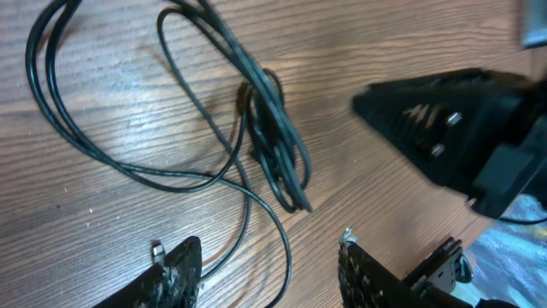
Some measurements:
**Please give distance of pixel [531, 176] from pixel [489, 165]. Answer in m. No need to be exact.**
0.02 meters

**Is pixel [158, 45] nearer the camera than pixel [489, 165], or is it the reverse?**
pixel [489, 165]

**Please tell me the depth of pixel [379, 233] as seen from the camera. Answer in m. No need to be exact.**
0.40 meters

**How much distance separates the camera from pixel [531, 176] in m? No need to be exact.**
0.14 meters

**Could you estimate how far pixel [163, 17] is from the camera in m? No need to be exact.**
0.22 meters

